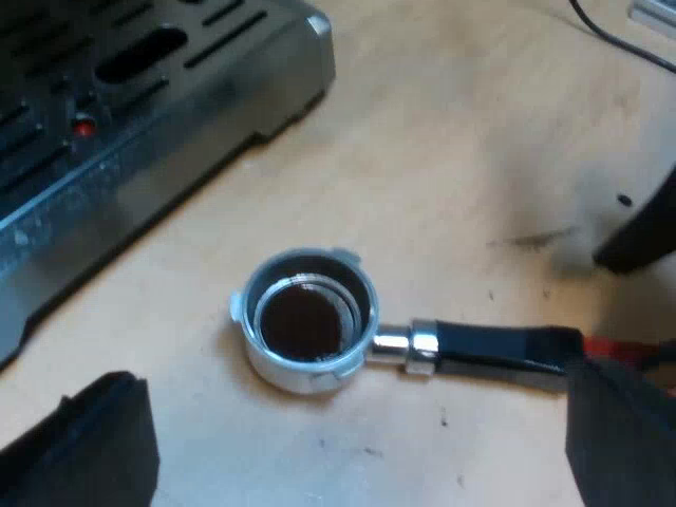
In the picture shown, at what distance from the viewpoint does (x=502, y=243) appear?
0.365m

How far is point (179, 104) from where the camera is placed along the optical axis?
306mm

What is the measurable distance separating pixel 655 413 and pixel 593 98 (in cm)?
41.2

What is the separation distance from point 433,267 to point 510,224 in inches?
2.41

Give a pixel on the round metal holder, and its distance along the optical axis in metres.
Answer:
(306, 322), 0.285 metres

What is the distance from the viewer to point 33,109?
287 millimetres

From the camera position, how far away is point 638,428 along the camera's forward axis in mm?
95

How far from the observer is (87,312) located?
0.297 m

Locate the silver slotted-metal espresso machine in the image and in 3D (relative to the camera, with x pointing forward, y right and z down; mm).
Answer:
(137,106), at (300, -97, -76)

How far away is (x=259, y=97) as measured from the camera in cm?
33.7

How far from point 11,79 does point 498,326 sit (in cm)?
26.2

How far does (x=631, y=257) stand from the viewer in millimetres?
305

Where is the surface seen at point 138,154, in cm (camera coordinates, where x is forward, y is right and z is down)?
(28.8, -9.3, -5.1)

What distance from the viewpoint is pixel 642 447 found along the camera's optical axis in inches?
3.72

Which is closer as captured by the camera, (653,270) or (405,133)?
(653,270)

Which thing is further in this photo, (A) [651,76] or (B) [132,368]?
(A) [651,76]

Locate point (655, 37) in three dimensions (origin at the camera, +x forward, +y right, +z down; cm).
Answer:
(51.9, 24.8, -18.7)

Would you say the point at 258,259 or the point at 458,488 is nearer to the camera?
the point at 458,488

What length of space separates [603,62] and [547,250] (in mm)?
202

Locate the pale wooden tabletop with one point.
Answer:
[465, 137]
